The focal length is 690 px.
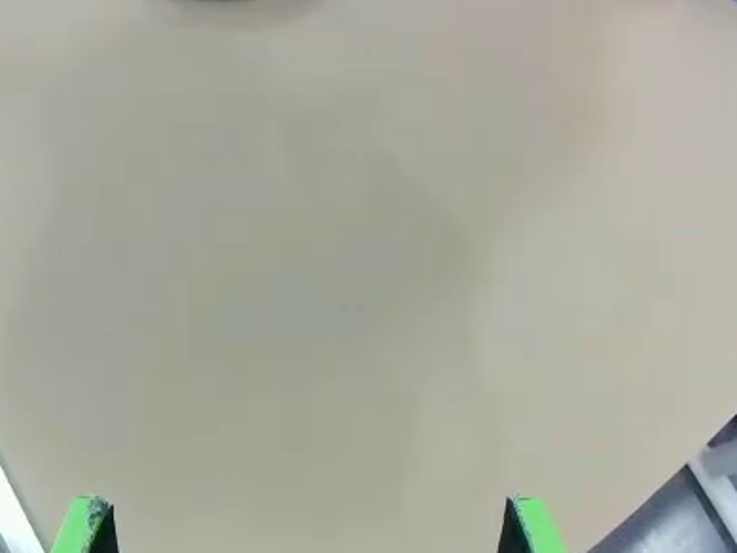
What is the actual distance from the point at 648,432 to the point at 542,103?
0.656ft

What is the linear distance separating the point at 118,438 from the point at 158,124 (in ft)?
0.583

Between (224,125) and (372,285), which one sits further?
(224,125)

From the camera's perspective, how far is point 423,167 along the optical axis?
0.371 meters

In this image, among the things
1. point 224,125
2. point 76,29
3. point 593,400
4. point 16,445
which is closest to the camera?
point 16,445

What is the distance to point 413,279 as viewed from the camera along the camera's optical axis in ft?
1.128

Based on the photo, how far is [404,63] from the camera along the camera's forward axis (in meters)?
0.400

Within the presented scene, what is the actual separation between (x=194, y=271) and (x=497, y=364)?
157 millimetres

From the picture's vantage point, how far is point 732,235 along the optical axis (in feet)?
1.239

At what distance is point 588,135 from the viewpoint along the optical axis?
39.2 centimetres

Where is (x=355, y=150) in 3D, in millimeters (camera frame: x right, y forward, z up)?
(-6, 371, 69)

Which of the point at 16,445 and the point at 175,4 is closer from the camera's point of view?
the point at 16,445

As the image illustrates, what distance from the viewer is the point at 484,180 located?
0.371 metres

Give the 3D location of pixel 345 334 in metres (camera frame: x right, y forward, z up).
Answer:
(-0.011, 0.329, -0.028)

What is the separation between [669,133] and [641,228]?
0.079 meters

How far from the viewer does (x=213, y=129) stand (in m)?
0.369

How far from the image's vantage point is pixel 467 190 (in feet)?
1.207

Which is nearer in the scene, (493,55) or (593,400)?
(593,400)

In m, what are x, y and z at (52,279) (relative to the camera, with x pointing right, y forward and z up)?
(-0.162, 0.326, 0.001)

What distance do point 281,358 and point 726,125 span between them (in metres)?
0.330

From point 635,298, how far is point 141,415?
0.860 ft

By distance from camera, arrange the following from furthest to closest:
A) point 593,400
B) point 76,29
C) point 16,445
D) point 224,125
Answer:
point 76,29
point 224,125
point 593,400
point 16,445

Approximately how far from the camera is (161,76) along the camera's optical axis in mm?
383
